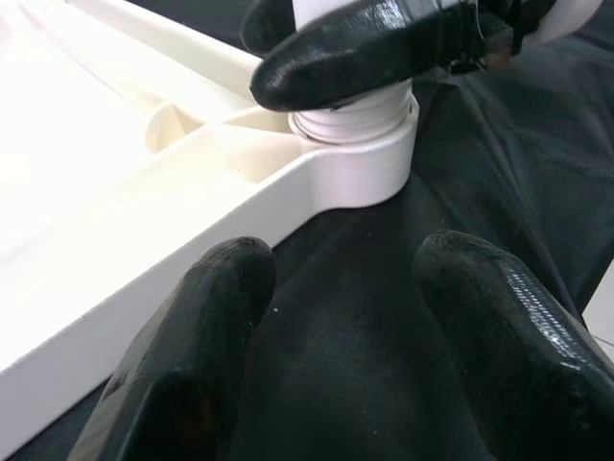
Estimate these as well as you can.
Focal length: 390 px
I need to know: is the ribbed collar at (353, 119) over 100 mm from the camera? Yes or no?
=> Yes
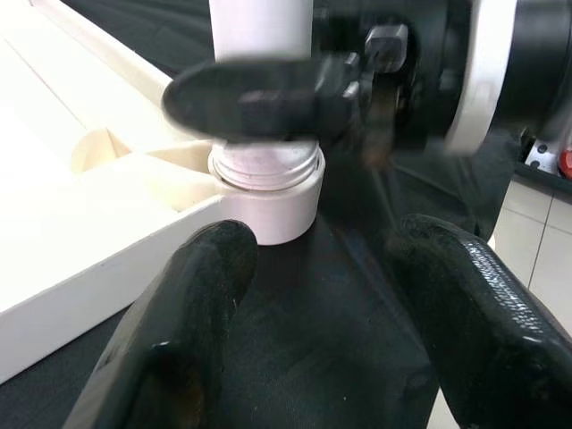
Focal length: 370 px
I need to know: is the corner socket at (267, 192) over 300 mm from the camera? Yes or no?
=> No
